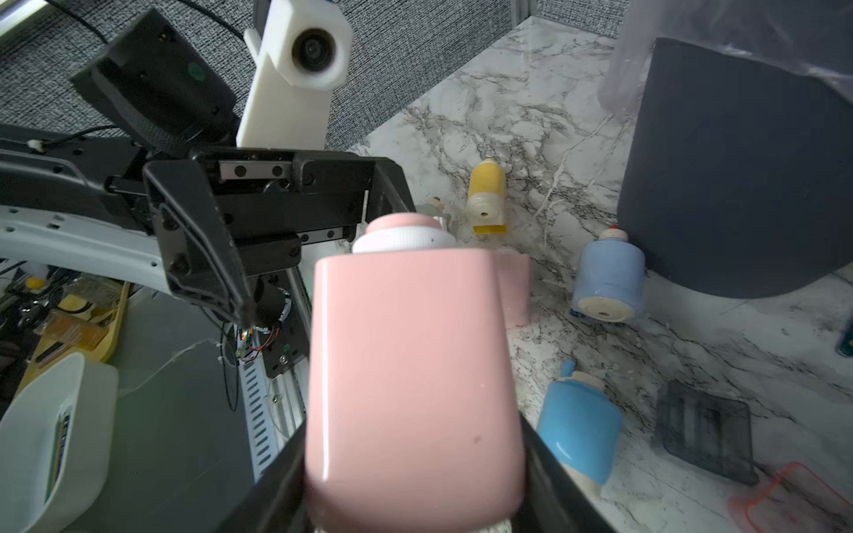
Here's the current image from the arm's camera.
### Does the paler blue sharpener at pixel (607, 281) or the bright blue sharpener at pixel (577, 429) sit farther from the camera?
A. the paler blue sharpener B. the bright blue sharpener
A. the paler blue sharpener

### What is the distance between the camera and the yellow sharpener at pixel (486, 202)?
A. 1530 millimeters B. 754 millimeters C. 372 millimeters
C. 372 millimeters

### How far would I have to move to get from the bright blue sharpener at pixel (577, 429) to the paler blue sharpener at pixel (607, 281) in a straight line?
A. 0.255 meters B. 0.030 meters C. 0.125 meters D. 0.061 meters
C. 0.125 meters

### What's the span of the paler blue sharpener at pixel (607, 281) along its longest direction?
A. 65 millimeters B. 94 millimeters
B. 94 millimeters

